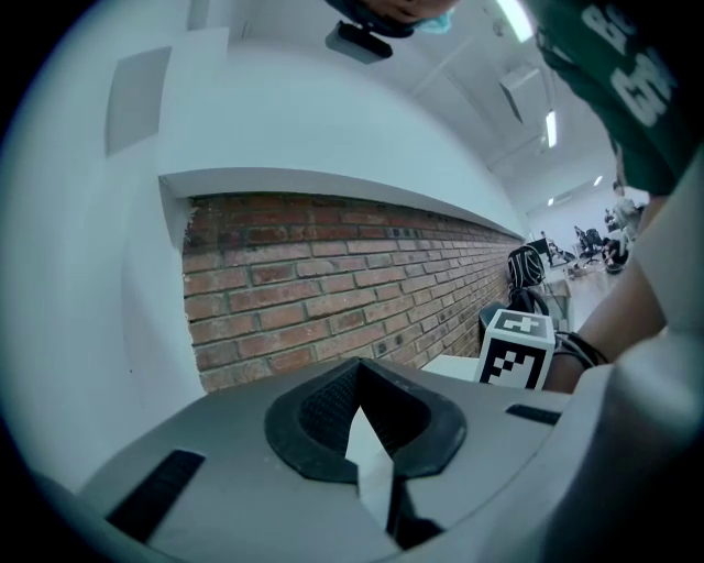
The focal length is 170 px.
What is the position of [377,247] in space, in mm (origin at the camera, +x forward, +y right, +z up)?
(631, 91, 115)

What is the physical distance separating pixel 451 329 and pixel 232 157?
1.040 meters

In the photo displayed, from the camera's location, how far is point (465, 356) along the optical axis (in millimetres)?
752

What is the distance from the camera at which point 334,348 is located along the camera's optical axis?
0.459 metres

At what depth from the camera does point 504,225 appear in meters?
1.436

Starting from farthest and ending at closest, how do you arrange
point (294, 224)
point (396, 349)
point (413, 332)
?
point (413, 332) > point (396, 349) > point (294, 224)

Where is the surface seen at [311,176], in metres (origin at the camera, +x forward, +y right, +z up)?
(0.412, -0.117, 0.280)

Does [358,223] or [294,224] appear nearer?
[294,224]

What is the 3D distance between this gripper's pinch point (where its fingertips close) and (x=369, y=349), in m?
0.439

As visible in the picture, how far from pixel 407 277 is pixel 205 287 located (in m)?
0.684

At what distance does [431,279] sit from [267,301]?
684 mm

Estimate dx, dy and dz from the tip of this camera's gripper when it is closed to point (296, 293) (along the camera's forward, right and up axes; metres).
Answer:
(0.339, -0.168, 0.011)

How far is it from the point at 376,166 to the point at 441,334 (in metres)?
0.748

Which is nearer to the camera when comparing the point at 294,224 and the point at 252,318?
the point at 252,318

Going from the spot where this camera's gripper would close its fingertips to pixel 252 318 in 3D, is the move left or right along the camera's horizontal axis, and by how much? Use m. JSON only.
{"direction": "left", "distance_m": 0.266}

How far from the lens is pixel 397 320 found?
23.26 inches

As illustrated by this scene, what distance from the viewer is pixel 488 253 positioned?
128.5 centimetres

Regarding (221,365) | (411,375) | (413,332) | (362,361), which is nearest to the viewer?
(411,375)

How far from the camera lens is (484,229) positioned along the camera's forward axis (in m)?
1.394

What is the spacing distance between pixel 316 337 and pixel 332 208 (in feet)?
1.444

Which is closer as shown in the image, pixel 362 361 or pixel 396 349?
pixel 362 361

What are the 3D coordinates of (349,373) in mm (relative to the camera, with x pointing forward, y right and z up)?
(93, -3, -58)

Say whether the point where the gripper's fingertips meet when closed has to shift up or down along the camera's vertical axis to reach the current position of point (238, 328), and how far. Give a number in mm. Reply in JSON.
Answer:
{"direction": "down", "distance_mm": 73}

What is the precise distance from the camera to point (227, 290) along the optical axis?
365 millimetres

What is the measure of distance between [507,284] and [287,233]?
209.2 centimetres

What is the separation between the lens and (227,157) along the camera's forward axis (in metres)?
0.285

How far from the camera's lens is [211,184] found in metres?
0.310
